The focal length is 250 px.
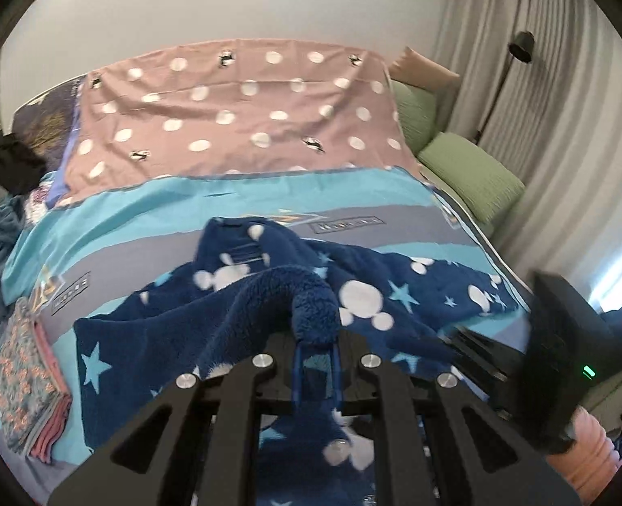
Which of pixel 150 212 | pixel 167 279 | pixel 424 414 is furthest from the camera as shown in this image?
pixel 150 212

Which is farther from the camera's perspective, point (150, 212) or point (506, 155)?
point (506, 155)

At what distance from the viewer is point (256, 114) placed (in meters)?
0.818

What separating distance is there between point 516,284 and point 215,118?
118.0cm

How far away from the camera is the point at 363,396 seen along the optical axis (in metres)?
0.068

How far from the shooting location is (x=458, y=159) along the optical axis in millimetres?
1013

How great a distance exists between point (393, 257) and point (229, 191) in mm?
474

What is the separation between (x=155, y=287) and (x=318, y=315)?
303mm

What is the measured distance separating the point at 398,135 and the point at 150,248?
43.39 inches

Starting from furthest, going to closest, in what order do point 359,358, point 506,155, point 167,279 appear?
1. point 506,155
2. point 167,279
3. point 359,358

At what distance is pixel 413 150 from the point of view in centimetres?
119.7

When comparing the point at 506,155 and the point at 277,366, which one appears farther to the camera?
the point at 506,155

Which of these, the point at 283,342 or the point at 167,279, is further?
the point at 167,279

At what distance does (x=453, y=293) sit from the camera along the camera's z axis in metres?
0.380

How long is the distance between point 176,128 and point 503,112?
58.94 inches

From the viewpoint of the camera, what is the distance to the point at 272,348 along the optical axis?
0.087 meters

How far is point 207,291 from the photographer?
0.983ft

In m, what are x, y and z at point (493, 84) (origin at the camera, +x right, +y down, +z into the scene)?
(0.983, -0.907, 0.831)

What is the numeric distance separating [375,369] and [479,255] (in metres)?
0.682

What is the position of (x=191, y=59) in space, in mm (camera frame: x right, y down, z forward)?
(-495, -790, 704)

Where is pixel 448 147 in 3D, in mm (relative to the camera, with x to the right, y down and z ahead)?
(713, -547, 1075)

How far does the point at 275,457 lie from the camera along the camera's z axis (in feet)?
0.602

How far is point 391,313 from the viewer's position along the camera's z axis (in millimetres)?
337
